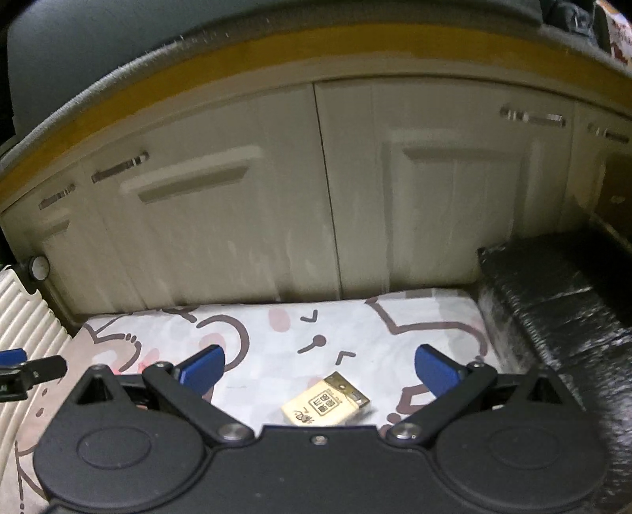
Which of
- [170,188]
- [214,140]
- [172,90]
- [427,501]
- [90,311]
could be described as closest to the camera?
[427,501]

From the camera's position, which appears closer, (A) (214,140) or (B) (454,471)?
(B) (454,471)

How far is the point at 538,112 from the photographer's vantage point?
24.7 cm

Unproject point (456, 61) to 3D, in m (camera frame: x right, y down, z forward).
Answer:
(0.138, -0.221, 0.221)

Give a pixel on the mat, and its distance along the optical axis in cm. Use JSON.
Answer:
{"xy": [394, 316], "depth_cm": 37.9}

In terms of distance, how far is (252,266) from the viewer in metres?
0.41

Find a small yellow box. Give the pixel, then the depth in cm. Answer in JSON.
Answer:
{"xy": [326, 404], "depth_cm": 26.8}

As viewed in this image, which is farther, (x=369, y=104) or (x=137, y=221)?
(x=137, y=221)

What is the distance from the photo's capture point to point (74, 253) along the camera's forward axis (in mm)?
406

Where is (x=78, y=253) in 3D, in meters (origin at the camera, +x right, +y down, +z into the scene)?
(-0.445, -0.042, 0.405)

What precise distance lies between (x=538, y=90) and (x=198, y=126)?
41.0 cm

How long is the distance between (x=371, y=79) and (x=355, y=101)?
1.22 inches

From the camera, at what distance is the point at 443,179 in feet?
1.05

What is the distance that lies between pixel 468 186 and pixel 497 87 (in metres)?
0.13

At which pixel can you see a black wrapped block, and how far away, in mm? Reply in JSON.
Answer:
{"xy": [560, 308], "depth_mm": 238}

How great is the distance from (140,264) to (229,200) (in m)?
0.20

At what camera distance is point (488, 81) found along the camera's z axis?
23.7cm

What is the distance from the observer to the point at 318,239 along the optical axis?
380 mm

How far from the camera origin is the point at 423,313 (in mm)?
376

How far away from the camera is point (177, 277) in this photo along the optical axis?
42.8 cm
